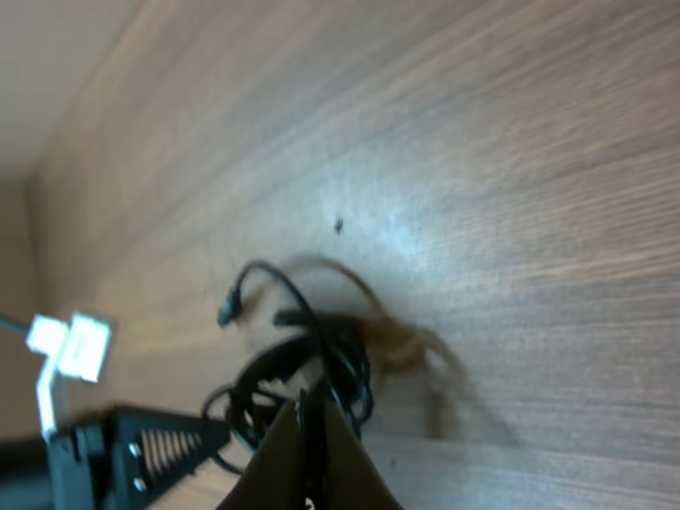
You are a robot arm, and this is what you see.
From where this photo was taken, how far away is the spot at (629, 155) (mm)? Approx. 209 mm.
Now determine: the spot at (254, 383) or the spot at (544, 272), which is farther from the camera? The spot at (254, 383).
Would you say the spot at (339, 50) is behind the spot at (667, 386), depth-wise, from the camera's view? (Y/N) Y.
From this vantage point, how far off is the spot at (411, 342) (mm)? Approx. 291 mm.
Find the depth of the spot at (315, 63). Report lengths in mm. Approx. 332 mm.
